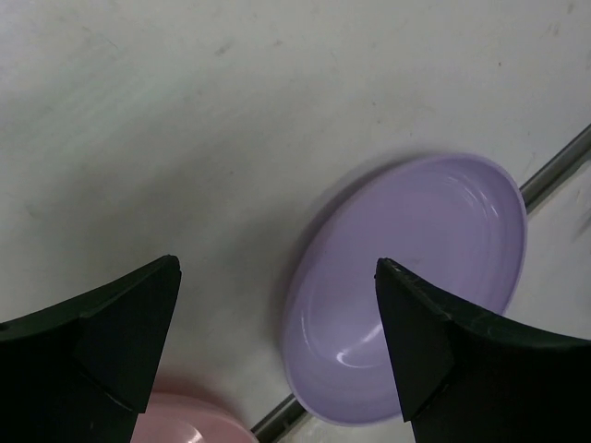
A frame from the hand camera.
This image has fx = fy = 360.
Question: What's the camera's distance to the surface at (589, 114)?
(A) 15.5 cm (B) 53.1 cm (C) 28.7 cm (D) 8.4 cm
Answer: (C) 28.7 cm

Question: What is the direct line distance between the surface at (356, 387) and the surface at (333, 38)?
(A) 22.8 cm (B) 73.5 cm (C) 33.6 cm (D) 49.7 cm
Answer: (A) 22.8 cm

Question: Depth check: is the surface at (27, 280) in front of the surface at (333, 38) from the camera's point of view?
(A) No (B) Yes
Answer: (B) Yes

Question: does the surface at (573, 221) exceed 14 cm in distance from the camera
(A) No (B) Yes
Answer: (B) Yes

